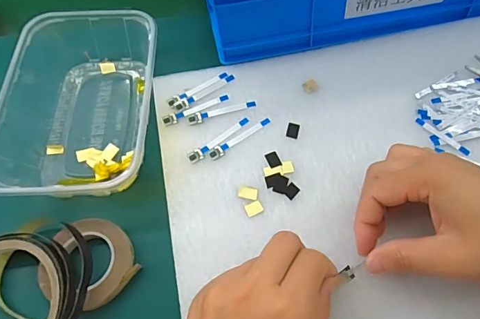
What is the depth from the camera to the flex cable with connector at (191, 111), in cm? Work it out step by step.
Edge pixels: (162, 122), (229, 98)
True size parallel to the image plane ≈ 6.2 cm
Apparent size = √((229 - 162)² + (122 - 98)²) = 71 px
Focal length ≈ 400 px
Depth = focal length · true size / apparent size = 400 · 6.2 / 71 = 34.9 cm
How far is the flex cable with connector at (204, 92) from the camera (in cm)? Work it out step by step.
Edge pixels: (170, 107), (234, 76)
True size parallel to the image plane ≈ 6.4 cm
Apparent size = √((234 - 170)² + (107 - 76)²) = 71 px
Depth = focal length · true size / apparent size = 400 · 6.4 / 71 = 36.1 cm
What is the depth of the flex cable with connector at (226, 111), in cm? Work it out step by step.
Edge pixels: (188, 121), (255, 101)
True size parallel to the image plane ≈ 6.1 cm
Apparent size = √((255 - 188)² + (121 - 101)²) = 70 px
Depth = focal length · true size / apparent size = 400 · 6.1 / 70 = 34.9 cm
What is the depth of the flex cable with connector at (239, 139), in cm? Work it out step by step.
Edge pixels: (210, 157), (267, 117)
True size parallel to the image plane ≈ 5.9 cm
Apparent size = √((267 - 210)² + (157 - 117)²) = 70 px
Depth = focal length · true size / apparent size = 400 · 5.9 / 70 = 33.7 cm
